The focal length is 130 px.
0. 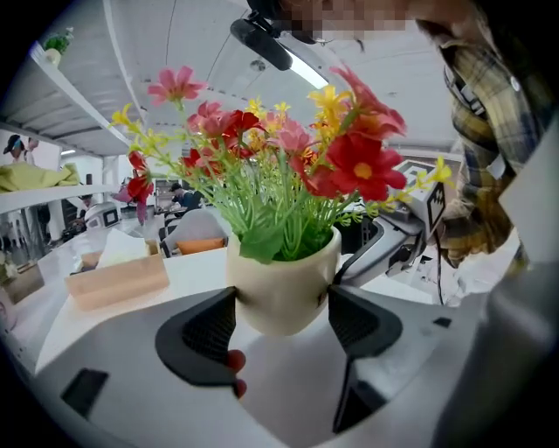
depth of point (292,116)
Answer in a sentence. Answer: Seen from the camera, point (292,116) lies at a depth of 2.17 m.
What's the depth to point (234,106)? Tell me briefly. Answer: Point (234,106) has a depth from the camera of 1.78 m.
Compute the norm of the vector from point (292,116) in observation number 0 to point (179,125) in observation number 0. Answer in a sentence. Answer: The actual distance between point (292,116) in observation number 0 and point (179,125) in observation number 0 is close to 2.24 m.
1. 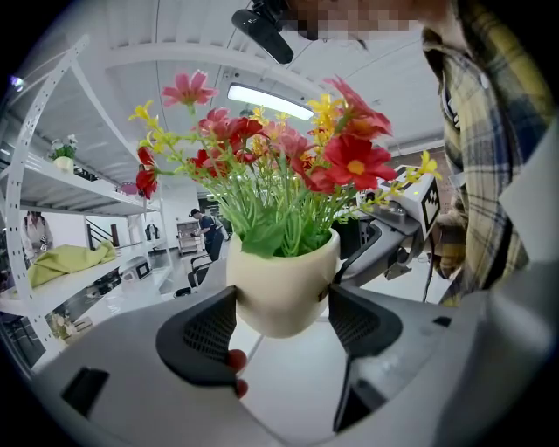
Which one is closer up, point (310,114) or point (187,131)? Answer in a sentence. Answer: Of point (187,131) and point (310,114), the one nearer the lens is point (310,114).
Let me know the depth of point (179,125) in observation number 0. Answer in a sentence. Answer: From where the picture was taken, point (179,125) in observation number 0 is about 1.84 m away.
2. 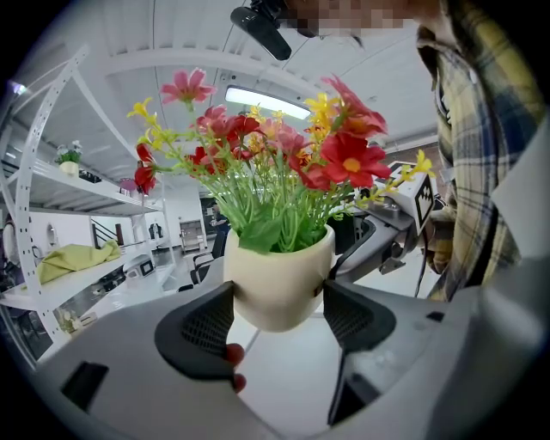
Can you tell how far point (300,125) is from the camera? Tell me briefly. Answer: The distance from the camera to point (300,125) is 2.38 m.
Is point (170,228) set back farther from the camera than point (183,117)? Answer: Yes.
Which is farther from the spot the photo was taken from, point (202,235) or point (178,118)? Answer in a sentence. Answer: Of point (202,235) and point (178,118), the more remote from the camera is point (202,235).
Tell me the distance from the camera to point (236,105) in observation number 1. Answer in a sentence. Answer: Point (236,105) in observation number 1 appears at a camera distance of 1.60 m.
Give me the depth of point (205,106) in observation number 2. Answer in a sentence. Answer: The range from the camera to point (205,106) in observation number 2 is 1.49 m.
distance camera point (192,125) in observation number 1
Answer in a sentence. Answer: The camera sees point (192,125) in observation number 1 at a depth of 1.79 m.
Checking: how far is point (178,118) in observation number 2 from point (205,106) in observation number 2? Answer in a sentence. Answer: Point (178,118) in observation number 2 and point (205,106) in observation number 2 sit about 0.53 m from each other.
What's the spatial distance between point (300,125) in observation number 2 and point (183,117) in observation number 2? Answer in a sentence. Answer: The estimated distance from point (183,117) in observation number 2 to point (300,125) in observation number 2 is 2.23 m.
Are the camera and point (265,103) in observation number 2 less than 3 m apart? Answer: Yes.
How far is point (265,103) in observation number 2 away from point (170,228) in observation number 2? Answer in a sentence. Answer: The distance separating point (265,103) in observation number 2 and point (170,228) in observation number 2 is roughly 5.17 m.
